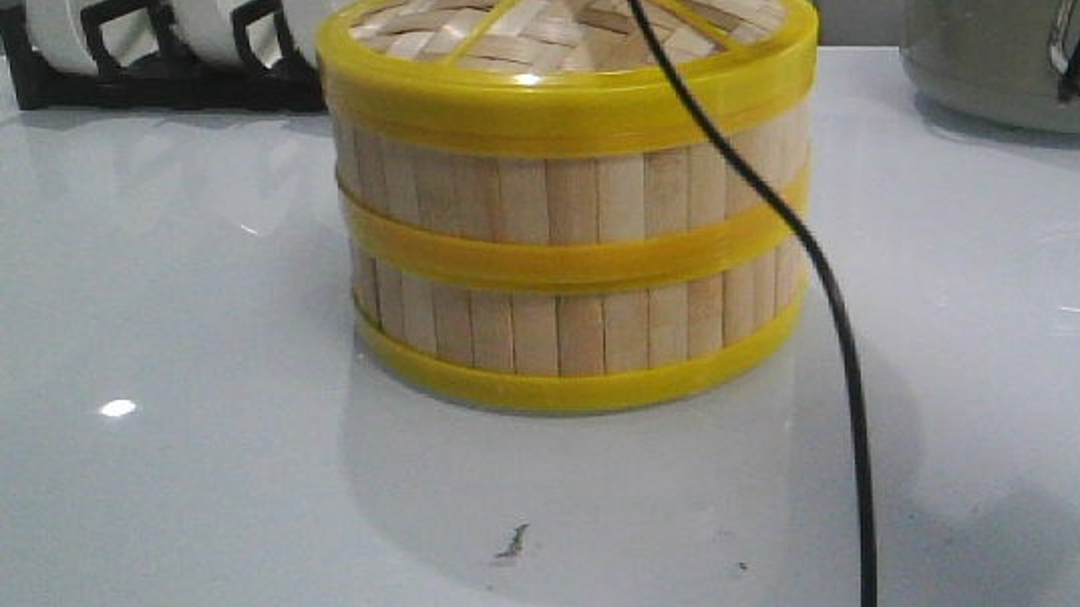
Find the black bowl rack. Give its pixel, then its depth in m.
(139, 57), 0.853 m
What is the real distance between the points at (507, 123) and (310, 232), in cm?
27.2
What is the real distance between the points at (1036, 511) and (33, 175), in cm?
64.1
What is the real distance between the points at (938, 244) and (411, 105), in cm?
32.2
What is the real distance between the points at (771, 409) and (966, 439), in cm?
7.8
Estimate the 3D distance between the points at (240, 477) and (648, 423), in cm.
15.7
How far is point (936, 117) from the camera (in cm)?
75.1
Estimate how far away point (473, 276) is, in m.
0.380
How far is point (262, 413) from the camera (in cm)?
41.0
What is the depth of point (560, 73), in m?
0.361
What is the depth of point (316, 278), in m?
0.521
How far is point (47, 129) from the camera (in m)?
0.750
